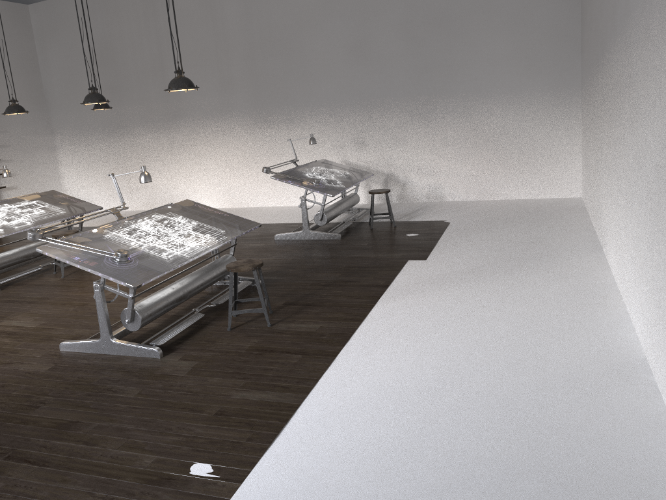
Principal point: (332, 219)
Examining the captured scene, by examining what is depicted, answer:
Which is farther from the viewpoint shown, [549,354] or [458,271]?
[458,271]

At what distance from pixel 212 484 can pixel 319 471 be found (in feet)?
1.74

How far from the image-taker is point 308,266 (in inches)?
258

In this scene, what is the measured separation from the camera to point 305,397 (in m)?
3.60

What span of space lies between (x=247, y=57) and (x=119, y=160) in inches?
142

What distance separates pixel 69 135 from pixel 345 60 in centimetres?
627

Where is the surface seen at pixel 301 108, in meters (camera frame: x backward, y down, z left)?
(-10.32, -2.00, 0.57)

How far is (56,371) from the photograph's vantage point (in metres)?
4.32

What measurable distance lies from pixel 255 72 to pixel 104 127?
363 cm

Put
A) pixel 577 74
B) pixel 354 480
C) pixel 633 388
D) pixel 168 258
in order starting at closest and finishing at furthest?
pixel 354 480 < pixel 633 388 < pixel 168 258 < pixel 577 74

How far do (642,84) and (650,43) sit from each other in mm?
325

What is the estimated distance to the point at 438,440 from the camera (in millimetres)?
3023

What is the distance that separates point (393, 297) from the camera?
5.29 m

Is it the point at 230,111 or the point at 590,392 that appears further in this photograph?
the point at 230,111

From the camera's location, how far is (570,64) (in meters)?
8.76

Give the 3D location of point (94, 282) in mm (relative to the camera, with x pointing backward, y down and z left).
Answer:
(-4493, 491, 1859)

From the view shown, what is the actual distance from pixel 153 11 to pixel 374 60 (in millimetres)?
4450

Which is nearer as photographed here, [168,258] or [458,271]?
[168,258]

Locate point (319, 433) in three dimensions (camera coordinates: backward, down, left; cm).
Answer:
(-318, 118, 7)

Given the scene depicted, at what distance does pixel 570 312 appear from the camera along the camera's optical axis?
14.9 feet

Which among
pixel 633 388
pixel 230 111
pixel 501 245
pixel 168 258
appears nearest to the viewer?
pixel 633 388

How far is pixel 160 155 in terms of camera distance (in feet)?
37.8

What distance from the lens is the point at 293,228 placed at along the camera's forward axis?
8.71 m
